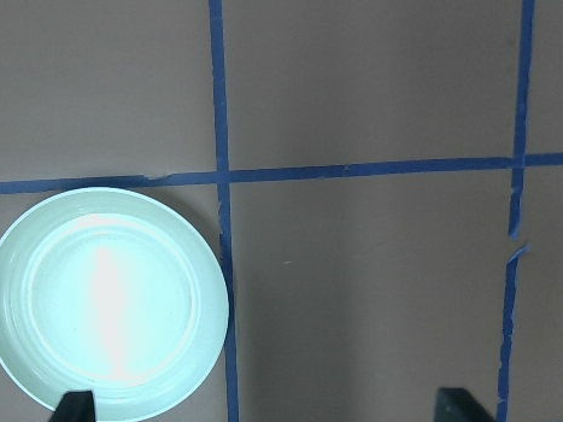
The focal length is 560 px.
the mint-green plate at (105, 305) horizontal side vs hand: left
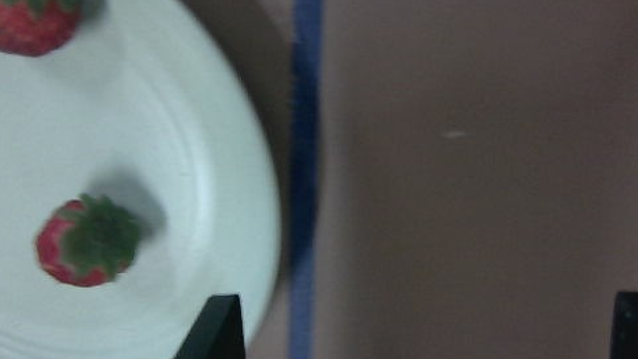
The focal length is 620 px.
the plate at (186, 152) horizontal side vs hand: left
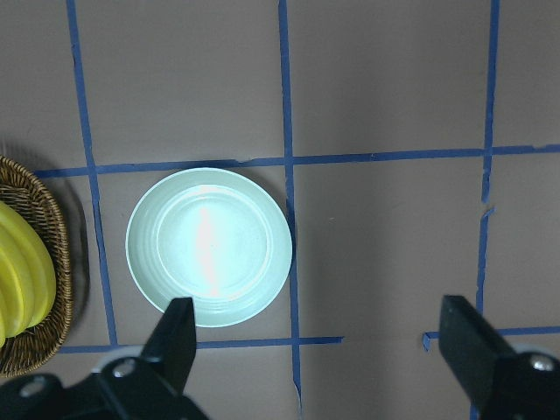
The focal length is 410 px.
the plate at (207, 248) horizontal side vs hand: left
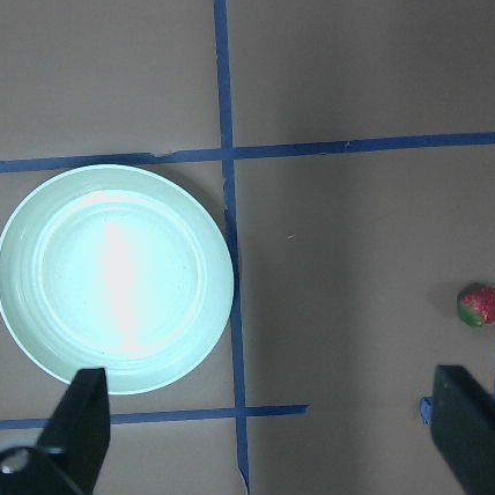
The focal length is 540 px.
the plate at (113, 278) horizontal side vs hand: left
